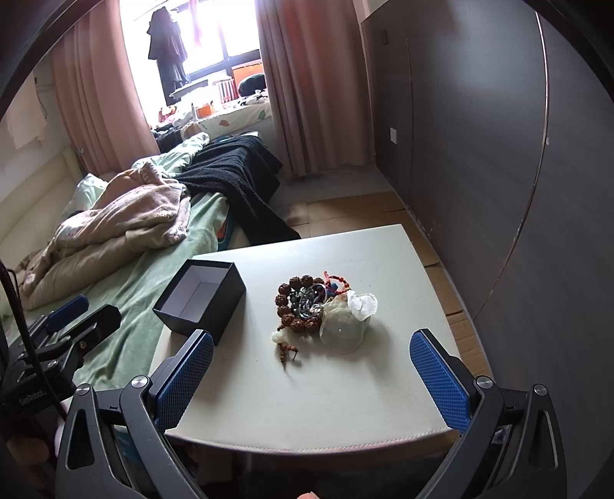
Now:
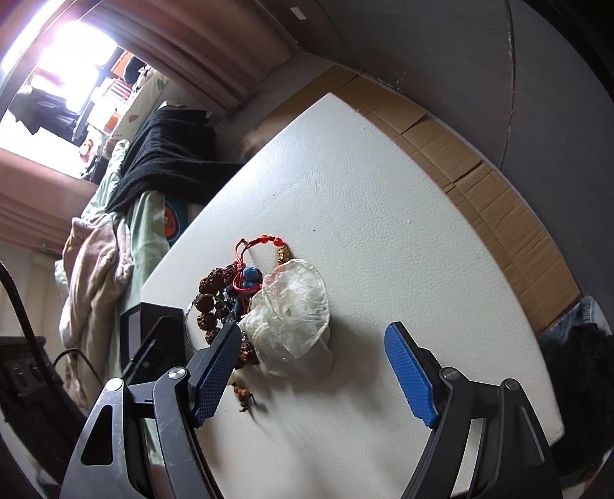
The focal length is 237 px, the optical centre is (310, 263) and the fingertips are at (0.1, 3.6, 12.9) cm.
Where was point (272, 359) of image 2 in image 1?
[326, 331]
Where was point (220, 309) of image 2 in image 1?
[293, 297]
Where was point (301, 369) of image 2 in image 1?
[341, 341]
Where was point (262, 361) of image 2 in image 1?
[322, 329]
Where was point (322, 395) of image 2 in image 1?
[345, 361]
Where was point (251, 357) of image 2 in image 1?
[312, 327]
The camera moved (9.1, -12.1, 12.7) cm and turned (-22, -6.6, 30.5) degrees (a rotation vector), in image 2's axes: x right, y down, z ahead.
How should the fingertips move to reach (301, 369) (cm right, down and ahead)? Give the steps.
In image 1: (341, 341)
Lens distortion: small
With the camera's turn undone = (341, 341) rotated by (22, 6.6, -30.5) degrees = (379, 219)
Parallax in y = 219 - 369 = -150 px
Pixels from centre = 219 - 263 = -44 px
Depth = (focal length * move down - pixels from centre * move ahead) / parallax = (237 * (-12.1) - (-44) * 12.7) / (-150) = (-2867.7 - (-558.8)) / (-150) = -2308.9 / (-150) = 15.4 cm
Right of the camera ≈ -0.6 cm
Down from the camera ≈ 7.3 cm
From the fingertips = (right, down, depth) - fingertips = (-0.6, 7.3, 15.4) - (0.1, 3.6, 12.9) = (-0.7, 3.7, 2.5) cm
Between the fingers? no
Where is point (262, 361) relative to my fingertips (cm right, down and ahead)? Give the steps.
In image 1: (322, 329)
Lens distortion: small
With the camera's turn undone = (322, 329) rotated by (22, 6.6, -30.5) degrees = (356, 218)
Parallax in y = 218 - 361 = -143 px
Pixels from centre = 218 - 263 = -45 px
Depth = (focal length * move down - pixels from centre * move ahead) / parallax = (237 * (-12.1) - (-45) * 12.7) / (-143) = (-2867.7 - (-571.5)) / (-143) = -2296.2 / (-143) = 16.1 cm
Right of the camera ≈ -3.5 cm
Down from the camera ≈ 7.1 cm
From the fingertips = (right, down, depth) - fingertips = (-3.5, 7.1, 16.1) - (0.1, 3.6, 12.9) = (-3.6, 3.5, 3.2) cm
Between the fingers? no
